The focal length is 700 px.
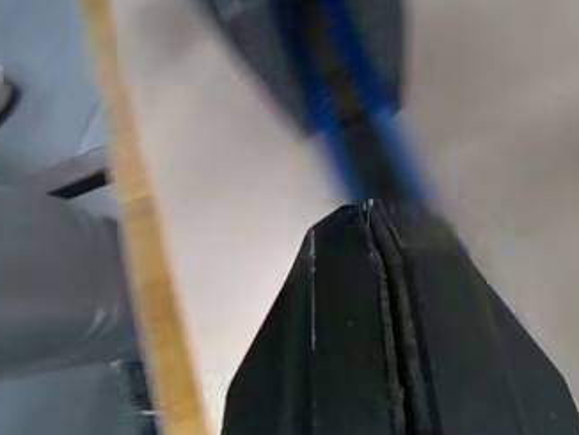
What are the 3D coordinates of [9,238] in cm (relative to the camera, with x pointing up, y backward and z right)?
(-1.0, -33.1, -13.0)

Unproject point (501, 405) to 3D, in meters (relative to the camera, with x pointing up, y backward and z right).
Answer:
(-0.016, -0.061, 0.018)

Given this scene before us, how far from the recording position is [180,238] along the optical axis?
0.415ft

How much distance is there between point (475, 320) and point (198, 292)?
65 millimetres

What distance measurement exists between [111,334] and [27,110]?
2.212 ft

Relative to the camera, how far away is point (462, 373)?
6.2 cm

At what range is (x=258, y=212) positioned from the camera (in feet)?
0.408

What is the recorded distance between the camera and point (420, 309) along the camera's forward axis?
0.067 meters

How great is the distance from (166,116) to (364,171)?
0.041 metres

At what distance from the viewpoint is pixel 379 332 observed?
0.219 ft

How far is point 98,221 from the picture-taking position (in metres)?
0.400

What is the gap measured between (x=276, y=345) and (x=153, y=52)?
8.9cm

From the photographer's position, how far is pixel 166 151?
0.132 m

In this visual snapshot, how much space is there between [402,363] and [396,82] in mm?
69

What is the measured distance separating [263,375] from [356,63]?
0.241ft

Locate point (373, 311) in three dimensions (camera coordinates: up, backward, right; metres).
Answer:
(-0.009, -0.069, 0.008)

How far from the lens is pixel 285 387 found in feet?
0.205

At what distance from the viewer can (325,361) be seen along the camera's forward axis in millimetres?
63

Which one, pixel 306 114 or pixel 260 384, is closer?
pixel 260 384
